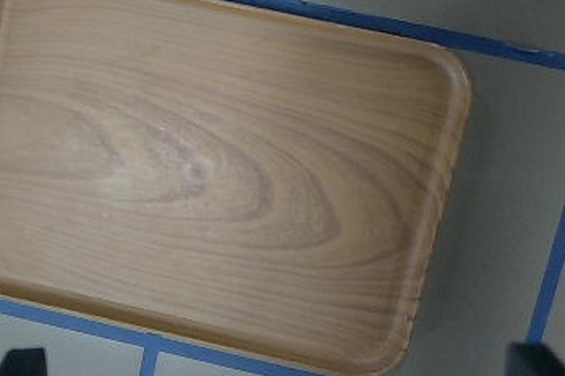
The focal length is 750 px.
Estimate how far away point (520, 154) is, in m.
0.467
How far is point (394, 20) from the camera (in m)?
0.462
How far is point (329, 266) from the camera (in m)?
0.485
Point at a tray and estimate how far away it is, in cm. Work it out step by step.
Position in the image: (211, 172)
Edges: (167, 333), (237, 5)
Size in the image = sqrt((237 - 167)^2 + (333 - 5)^2) = 335 px
Actual size: about 22.3 cm
Depth = focal length * actual size / size in the image = 750 * 22.3 / 335 = 49.9 cm
